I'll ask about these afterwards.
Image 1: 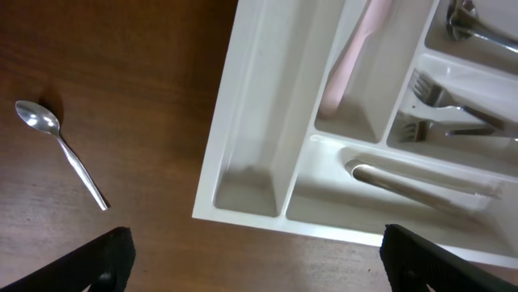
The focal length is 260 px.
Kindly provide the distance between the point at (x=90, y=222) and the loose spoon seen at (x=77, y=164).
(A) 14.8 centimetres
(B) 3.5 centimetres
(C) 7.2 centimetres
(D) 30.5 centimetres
(C) 7.2 centimetres
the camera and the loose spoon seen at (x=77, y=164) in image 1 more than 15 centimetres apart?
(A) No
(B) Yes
(B) Yes
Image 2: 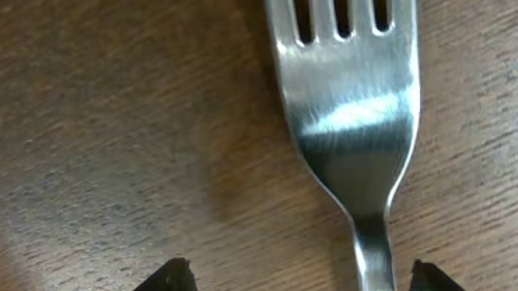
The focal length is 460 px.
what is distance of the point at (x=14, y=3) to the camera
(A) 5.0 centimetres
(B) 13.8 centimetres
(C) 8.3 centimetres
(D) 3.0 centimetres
(C) 8.3 centimetres
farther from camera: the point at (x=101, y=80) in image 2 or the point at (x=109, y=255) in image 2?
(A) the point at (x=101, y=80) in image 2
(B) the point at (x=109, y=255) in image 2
(B) the point at (x=109, y=255) in image 2
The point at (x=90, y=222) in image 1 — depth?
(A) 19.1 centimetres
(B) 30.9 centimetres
(B) 30.9 centimetres
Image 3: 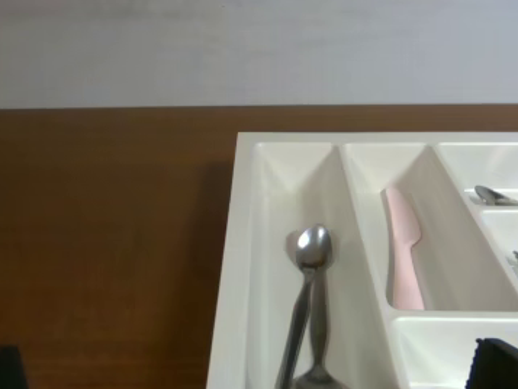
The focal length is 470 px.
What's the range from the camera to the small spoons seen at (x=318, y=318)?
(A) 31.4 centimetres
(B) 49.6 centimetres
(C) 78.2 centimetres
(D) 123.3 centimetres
(A) 31.4 centimetres
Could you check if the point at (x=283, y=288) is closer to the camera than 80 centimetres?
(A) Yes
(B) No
(A) Yes
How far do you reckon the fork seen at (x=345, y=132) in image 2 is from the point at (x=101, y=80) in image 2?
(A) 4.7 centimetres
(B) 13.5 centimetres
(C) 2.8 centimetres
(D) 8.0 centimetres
(A) 4.7 centimetres
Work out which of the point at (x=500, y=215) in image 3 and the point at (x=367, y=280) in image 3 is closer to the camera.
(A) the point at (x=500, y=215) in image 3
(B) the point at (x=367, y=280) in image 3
(B) the point at (x=367, y=280) in image 3
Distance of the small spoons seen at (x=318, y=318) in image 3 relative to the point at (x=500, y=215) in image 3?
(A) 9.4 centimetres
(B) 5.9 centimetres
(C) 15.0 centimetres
(C) 15.0 centimetres
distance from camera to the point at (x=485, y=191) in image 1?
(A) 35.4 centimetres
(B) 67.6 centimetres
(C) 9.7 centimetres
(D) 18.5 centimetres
(A) 35.4 centimetres
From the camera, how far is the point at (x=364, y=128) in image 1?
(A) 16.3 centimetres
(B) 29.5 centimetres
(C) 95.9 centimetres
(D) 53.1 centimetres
(B) 29.5 centimetres
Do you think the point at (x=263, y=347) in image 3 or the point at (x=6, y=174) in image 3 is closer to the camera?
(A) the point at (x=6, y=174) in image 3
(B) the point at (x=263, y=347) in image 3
(B) the point at (x=263, y=347) in image 3
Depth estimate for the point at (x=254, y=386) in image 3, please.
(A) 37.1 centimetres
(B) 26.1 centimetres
(B) 26.1 centimetres
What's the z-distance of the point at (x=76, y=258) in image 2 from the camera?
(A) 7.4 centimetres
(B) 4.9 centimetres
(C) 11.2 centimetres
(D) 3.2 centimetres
(C) 11.2 centimetres
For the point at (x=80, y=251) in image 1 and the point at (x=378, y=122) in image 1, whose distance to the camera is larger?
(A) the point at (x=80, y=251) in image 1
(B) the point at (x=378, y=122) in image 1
(B) the point at (x=378, y=122) in image 1
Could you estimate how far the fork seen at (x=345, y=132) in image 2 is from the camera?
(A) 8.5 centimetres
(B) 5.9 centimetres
(A) 8.5 centimetres
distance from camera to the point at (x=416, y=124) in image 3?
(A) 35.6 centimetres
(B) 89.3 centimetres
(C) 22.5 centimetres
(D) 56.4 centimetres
(D) 56.4 centimetres
